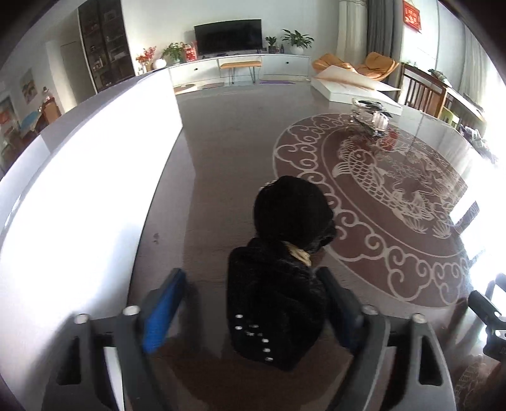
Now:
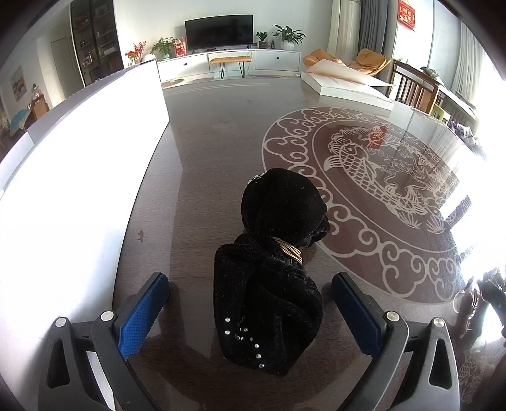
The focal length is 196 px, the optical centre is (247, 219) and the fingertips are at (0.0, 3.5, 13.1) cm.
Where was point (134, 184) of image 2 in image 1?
[149, 190]
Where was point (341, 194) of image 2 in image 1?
[349, 200]
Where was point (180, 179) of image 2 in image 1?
[193, 184]
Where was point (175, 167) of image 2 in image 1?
[189, 173]
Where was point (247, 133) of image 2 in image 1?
[259, 140]
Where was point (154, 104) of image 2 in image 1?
[168, 112]
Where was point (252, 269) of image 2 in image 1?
[262, 270]
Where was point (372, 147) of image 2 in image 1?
[380, 153]
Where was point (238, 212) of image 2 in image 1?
[250, 217]
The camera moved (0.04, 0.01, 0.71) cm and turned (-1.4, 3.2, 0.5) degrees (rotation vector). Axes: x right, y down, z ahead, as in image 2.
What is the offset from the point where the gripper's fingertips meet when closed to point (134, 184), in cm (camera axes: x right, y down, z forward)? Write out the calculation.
Same point in image 1: (149, 190)
Lens distortion: too large to triangulate
Depth by eye ≈ 15.3 cm
Right of the camera ≈ -10.2 cm
Down from the camera ≈ -3.1 cm
Offset = (right, down, depth) − fingertips = (-10.2, -3.1, 15.3) − (0.0, 3.5, 13.1) = (-10.2, -6.6, 2.2) cm
Would closing now pinch that exact spot? no
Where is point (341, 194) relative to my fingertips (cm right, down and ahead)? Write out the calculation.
Same point in image 1: (349, 200)
Lens distortion: too large to triangulate
Depth by eye ≈ 15.5 cm
Right of the camera ≈ 8.1 cm
Down from the camera ≈ -2.2 cm
Offset = (right, down, depth) − fingertips = (8.1, -2.2, 15.5) − (0.0, 3.5, 13.1) = (8.1, -5.7, 2.4) cm
Would closing now pinch that exact spot? no
